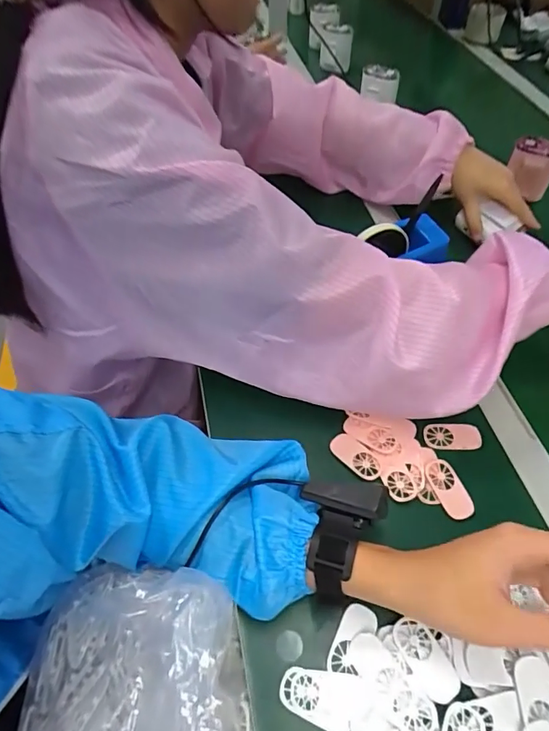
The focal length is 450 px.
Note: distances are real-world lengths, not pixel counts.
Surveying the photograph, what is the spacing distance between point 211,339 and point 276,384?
0.082m

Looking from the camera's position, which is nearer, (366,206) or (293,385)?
(293,385)

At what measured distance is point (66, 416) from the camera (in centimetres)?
35.9

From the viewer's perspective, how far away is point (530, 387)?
0.533 metres

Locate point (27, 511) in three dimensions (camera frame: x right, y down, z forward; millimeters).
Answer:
(-166, 98, 300)

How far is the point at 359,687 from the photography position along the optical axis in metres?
0.345

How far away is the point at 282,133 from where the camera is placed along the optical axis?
0.651 metres

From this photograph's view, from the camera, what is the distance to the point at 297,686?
0.349 m

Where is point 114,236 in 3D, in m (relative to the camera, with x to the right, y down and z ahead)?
(-0.138, -0.111, 0.385)

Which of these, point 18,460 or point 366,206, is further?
point 366,206

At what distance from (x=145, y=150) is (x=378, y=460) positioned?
0.346 meters

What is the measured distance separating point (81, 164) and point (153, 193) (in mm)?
68

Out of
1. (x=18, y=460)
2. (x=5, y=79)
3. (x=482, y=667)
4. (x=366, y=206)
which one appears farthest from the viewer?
(x=366, y=206)

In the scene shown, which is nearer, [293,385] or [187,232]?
[187,232]

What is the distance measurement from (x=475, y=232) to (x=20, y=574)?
668 millimetres

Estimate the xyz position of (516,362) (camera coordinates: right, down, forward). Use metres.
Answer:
(0.291, -0.004, 0.537)

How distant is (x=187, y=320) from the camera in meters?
0.432

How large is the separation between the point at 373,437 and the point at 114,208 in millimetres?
327

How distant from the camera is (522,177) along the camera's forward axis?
69.2cm

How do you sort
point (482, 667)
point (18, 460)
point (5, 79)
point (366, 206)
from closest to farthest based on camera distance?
point (18, 460) < point (482, 667) < point (5, 79) < point (366, 206)

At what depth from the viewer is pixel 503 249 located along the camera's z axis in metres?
0.441

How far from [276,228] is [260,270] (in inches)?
1.43

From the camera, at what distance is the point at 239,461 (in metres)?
0.397
